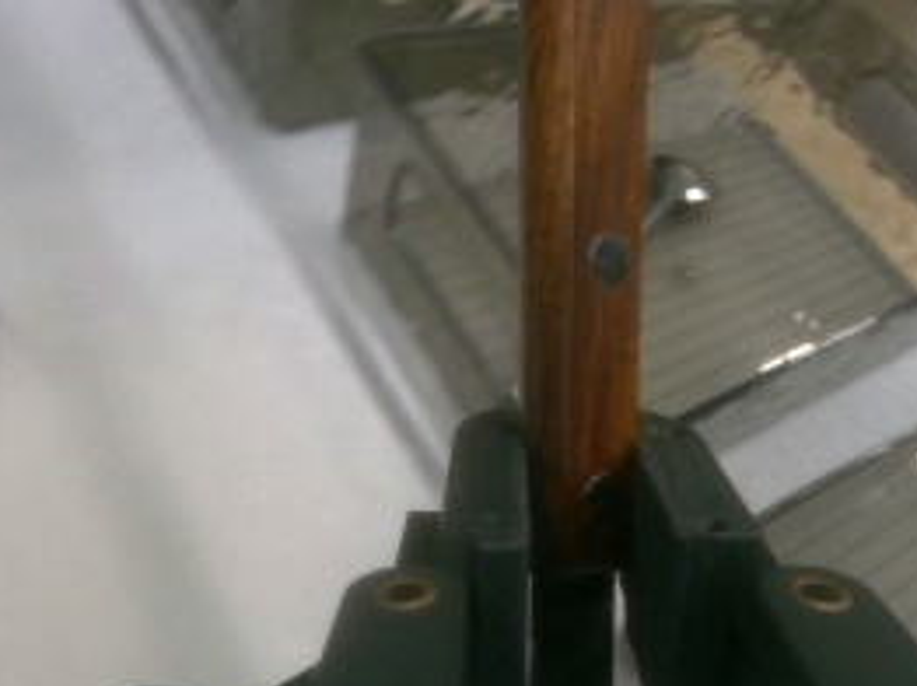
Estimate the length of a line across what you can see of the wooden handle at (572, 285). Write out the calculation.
Physical size ≈ 1.2 cm
Edge pixels: (523, 285), (638, 285)
Apparent size = 638 - 523 = 115 px
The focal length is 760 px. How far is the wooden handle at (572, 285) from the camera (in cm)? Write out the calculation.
Depth = focal length · physical size / apparent size = 760 · 1.2 / 115 = 7.9 cm
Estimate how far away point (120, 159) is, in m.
0.279
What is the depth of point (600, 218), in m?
0.075
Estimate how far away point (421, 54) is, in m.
0.247
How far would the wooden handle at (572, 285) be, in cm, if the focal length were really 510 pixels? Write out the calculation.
Depth = focal length · physical size / apparent size = 510 · 1.2 / 115 = 5.3 cm
